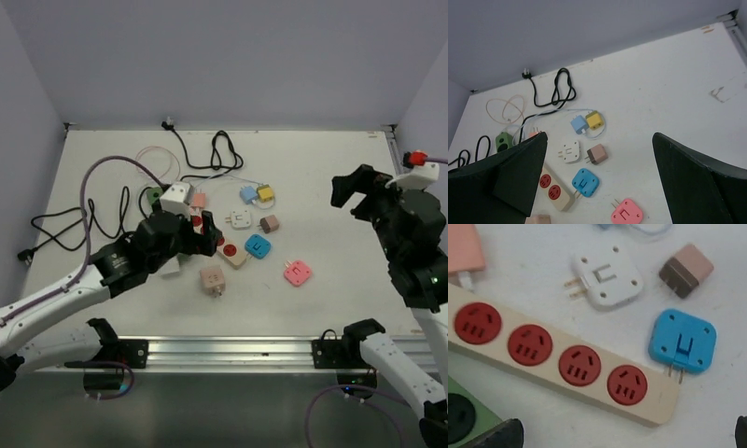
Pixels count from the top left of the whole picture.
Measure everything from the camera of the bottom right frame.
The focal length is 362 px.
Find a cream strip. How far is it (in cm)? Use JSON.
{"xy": [534, 349], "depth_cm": 29.9}
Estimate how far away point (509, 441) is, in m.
0.130
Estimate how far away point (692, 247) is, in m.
0.383
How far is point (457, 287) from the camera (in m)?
0.294
